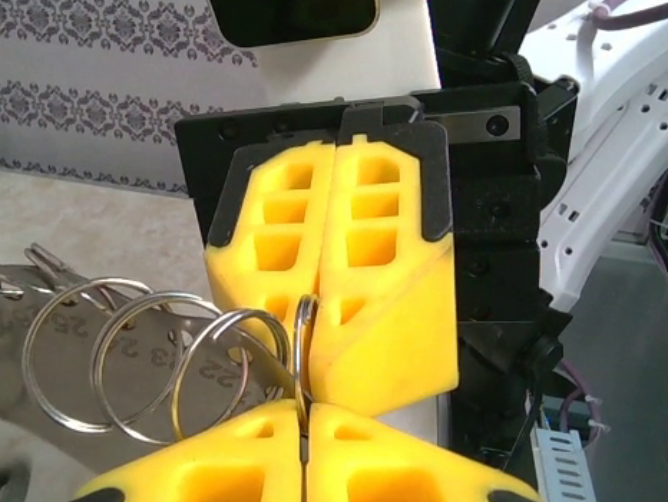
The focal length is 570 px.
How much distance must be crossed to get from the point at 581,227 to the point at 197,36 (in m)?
0.509

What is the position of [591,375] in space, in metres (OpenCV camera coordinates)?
(0.260, 0.125, 0.590)

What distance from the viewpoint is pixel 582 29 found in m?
0.314

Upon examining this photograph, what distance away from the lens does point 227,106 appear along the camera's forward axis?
2.450 feet

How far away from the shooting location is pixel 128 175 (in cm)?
83.8

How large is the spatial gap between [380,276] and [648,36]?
29.3cm

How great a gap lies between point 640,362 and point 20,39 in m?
0.853

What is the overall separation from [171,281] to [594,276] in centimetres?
51.1

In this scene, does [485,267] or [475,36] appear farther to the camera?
[475,36]

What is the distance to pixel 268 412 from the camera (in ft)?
0.284

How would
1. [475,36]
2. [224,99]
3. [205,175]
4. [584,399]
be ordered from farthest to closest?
[224,99] → [584,399] → [475,36] → [205,175]

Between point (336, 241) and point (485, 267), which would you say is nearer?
point (336, 241)

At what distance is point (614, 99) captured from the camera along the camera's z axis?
0.322m

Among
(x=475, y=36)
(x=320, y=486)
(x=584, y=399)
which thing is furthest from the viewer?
(x=584, y=399)

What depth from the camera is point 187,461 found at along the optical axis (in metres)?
0.072

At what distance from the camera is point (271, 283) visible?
0.106 m

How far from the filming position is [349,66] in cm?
15.9

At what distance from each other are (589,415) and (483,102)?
478 millimetres

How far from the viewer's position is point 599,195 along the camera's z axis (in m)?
0.426

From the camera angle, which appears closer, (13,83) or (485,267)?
(485,267)

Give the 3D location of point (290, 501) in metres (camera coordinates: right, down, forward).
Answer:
(-0.005, 0.028, 0.064)

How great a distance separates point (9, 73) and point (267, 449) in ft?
2.835

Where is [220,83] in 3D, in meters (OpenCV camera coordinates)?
(-0.150, -0.220, 0.729)
